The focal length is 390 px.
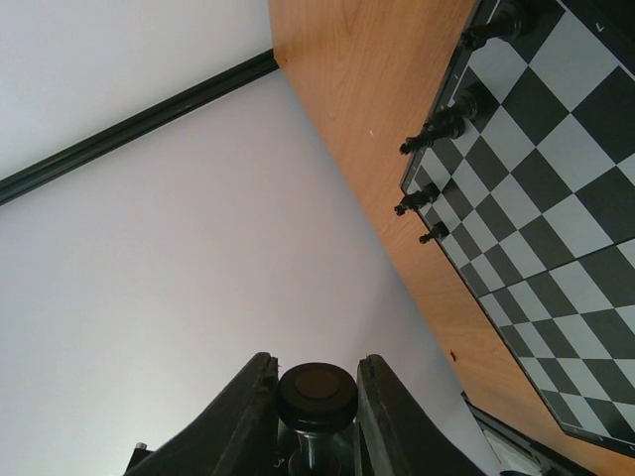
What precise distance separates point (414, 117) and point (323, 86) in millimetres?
227

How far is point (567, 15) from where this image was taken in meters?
0.161

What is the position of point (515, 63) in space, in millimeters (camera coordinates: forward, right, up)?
(197, 102, 88)

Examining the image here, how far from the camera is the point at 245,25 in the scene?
66.8 centimetres

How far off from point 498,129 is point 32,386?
0.820 m

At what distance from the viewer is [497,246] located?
29.7 centimetres

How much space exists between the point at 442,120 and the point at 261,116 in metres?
0.583

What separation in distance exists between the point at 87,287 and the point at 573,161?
2.501 ft

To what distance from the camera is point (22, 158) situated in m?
0.683

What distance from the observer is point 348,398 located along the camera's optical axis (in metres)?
0.084

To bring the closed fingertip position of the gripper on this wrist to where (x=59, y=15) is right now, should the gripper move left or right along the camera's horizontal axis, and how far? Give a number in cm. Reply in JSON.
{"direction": "left", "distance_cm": 32.7}

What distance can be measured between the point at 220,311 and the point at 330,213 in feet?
0.890

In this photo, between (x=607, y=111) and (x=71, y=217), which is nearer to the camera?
(x=607, y=111)

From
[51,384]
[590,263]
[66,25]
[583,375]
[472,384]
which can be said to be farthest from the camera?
[51,384]

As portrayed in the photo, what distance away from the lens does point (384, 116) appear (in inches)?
16.23

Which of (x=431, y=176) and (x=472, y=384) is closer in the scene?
(x=431, y=176)

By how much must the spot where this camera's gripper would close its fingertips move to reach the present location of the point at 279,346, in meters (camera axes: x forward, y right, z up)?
(0.600, -0.069, -0.165)

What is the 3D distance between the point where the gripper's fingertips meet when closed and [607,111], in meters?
0.165

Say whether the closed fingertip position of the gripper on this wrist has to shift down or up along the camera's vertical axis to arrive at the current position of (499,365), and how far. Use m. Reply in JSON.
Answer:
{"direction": "down", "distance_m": 0.119}

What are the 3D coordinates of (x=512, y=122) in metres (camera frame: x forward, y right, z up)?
(0.219, 0.111, 0.065)

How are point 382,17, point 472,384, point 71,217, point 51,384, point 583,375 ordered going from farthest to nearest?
point 71,217
point 51,384
point 472,384
point 382,17
point 583,375

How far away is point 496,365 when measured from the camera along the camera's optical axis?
46.1cm

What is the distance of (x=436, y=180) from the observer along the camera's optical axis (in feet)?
1.113

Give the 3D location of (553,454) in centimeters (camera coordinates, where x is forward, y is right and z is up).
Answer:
(43.2, 26.6, -24.6)

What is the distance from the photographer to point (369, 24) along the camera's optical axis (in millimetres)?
344

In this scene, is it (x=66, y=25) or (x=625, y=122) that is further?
(x=66, y=25)

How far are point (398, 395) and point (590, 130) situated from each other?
0.568 ft
